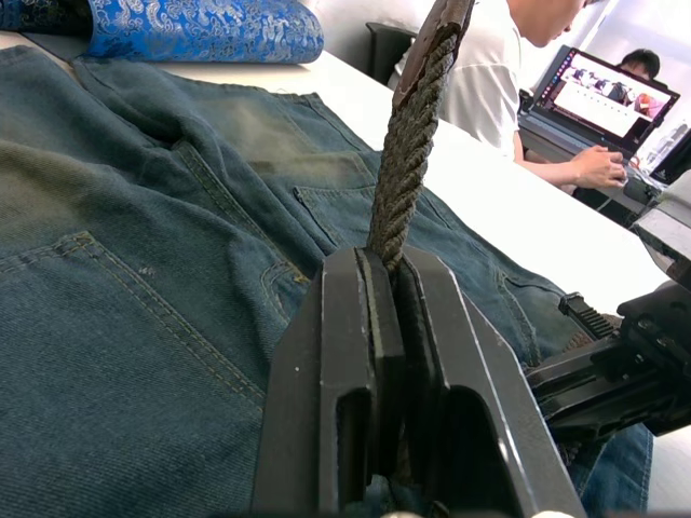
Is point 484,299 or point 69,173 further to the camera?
point 484,299

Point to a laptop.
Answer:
[609,101]

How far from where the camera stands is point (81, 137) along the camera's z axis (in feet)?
0.872

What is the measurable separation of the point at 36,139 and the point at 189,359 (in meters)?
0.174

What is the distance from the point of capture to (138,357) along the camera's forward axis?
0.176 m

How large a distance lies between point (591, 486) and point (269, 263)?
197 millimetres

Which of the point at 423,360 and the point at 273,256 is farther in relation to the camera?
the point at 273,256

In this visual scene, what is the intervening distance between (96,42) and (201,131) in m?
0.158

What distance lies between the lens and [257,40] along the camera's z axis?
52.1cm

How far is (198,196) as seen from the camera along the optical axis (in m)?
0.260

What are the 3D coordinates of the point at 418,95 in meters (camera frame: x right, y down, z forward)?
(0.015, -0.033, 0.087)

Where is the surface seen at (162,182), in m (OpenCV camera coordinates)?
(-0.111, -0.046, 0.260)

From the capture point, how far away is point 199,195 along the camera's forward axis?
0.260 metres

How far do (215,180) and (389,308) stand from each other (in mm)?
229

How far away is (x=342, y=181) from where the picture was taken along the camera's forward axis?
37.4cm

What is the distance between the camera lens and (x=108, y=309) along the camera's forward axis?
188 millimetres

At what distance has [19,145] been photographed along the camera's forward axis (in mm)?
231

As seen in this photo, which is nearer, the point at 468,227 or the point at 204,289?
the point at 204,289
